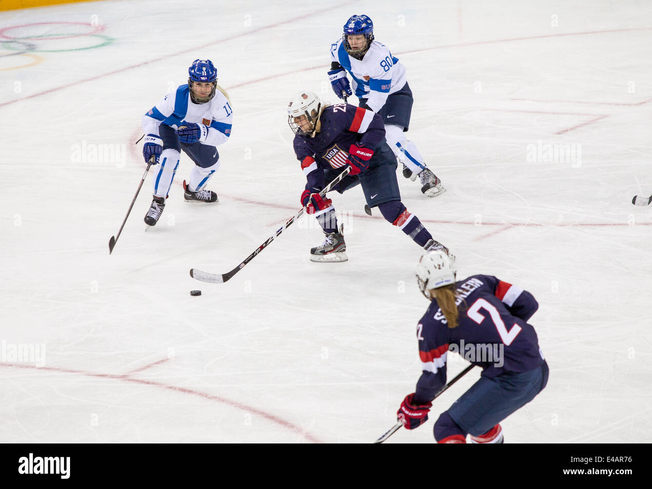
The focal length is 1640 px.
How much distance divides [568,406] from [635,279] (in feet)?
8.20

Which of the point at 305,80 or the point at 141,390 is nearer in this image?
the point at 141,390

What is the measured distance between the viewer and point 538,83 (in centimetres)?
1722

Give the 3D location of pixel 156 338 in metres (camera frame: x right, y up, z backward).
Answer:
(-0.85, -0.48, -8.25)

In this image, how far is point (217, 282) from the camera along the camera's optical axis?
30.7 ft

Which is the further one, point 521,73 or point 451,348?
point 521,73

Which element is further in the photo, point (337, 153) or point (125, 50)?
point (125, 50)

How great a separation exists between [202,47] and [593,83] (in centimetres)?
645

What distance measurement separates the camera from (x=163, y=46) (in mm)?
21921

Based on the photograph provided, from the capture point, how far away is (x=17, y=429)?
669 centimetres

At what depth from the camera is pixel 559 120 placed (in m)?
14.8

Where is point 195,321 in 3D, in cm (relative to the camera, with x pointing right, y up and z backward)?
(-69, -41, -861)

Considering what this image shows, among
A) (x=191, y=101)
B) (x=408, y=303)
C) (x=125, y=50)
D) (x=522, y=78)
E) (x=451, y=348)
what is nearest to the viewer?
(x=451, y=348)

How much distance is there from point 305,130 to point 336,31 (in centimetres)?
1380

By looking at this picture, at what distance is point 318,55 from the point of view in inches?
808

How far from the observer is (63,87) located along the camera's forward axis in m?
18.4

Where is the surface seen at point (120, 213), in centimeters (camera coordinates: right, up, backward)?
(-150, 23, -1200)

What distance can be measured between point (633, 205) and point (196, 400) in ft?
16.2

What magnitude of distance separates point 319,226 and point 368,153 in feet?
6.13

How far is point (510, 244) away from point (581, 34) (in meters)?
11.4

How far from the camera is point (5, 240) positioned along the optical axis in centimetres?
1112

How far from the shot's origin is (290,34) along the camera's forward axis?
2283 cm

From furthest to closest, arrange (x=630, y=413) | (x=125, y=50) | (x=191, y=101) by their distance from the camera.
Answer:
(x=125, y=50) → (x=191, y=101) → (x=630, y=413)
